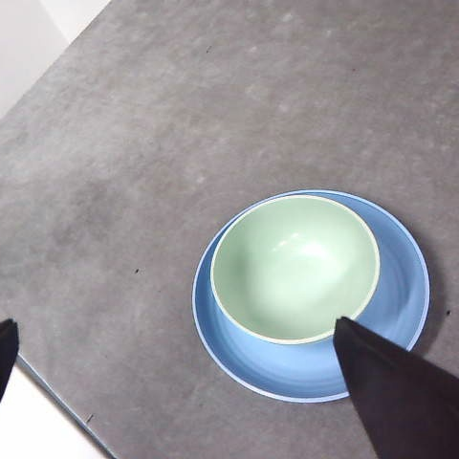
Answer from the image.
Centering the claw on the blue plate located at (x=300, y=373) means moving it ten centimetres right and seventeen centimetres down.
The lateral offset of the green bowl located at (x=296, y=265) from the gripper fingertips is twelve centimetres right.
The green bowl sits forty-one centimetres from the camera.
